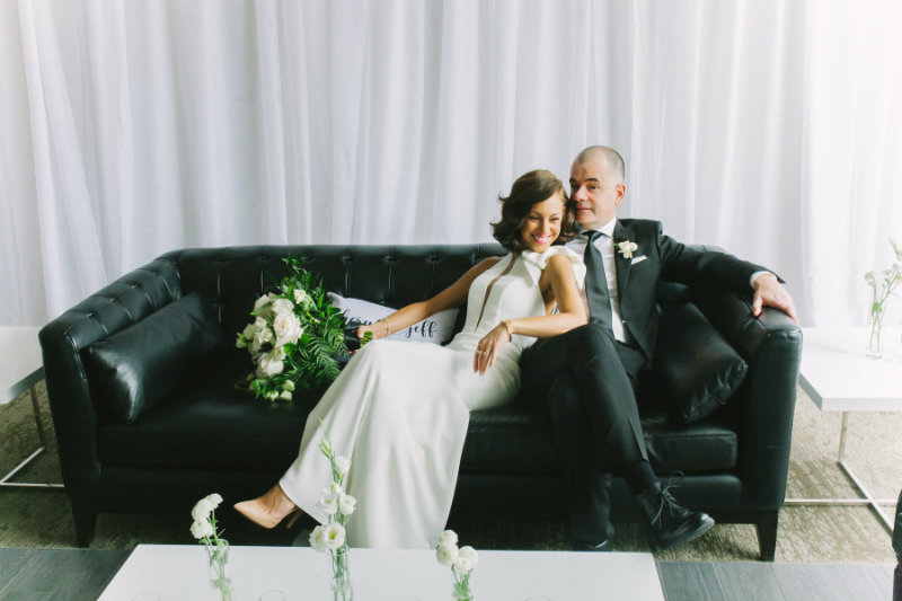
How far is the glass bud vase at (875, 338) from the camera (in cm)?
249.2
